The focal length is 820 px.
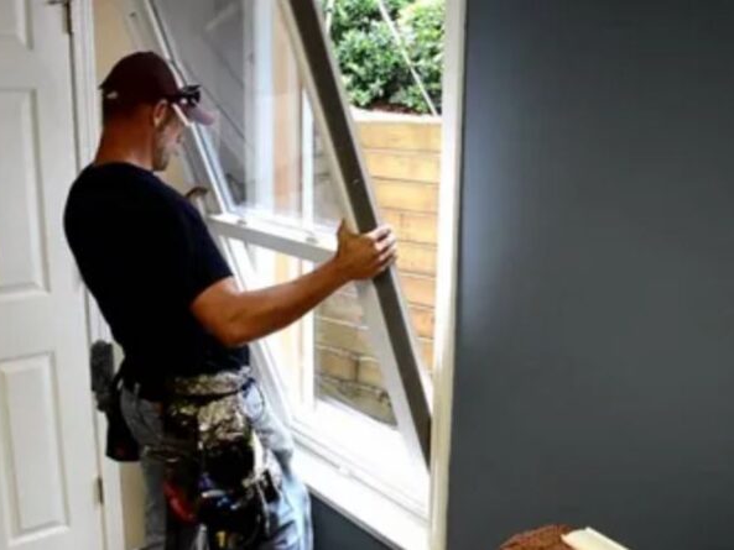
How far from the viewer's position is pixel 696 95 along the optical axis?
3.38 ft

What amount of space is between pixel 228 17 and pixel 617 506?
1.50 meters

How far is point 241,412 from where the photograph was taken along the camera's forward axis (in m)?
1.81

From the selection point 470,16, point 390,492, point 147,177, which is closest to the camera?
point 470,16

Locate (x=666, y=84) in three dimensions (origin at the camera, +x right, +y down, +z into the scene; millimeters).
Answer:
(386, -245, 1059)

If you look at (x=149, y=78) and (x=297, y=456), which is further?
(x=297, y=456)

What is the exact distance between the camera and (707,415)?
1.08 m

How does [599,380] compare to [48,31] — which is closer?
[599,380]

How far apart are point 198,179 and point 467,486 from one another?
47.4 inches

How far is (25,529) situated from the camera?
247cm

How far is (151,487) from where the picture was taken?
206 cm

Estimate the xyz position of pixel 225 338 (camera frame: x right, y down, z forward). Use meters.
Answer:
(-0.28, 0.12, 1.61)

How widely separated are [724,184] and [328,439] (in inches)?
57.3

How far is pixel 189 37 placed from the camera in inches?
84.9

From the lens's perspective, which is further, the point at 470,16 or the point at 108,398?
the point at 108,398

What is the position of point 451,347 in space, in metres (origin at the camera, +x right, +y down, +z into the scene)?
(0.15, 0.13, 1.47)

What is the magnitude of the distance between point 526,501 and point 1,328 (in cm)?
161

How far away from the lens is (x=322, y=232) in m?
1.92

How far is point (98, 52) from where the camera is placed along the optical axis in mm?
2352

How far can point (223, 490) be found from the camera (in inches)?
69.3

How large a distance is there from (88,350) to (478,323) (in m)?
1.50

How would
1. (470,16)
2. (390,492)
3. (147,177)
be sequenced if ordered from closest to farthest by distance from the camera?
(470,16) < (147,177) < (390,492)

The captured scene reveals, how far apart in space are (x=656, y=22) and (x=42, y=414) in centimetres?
206
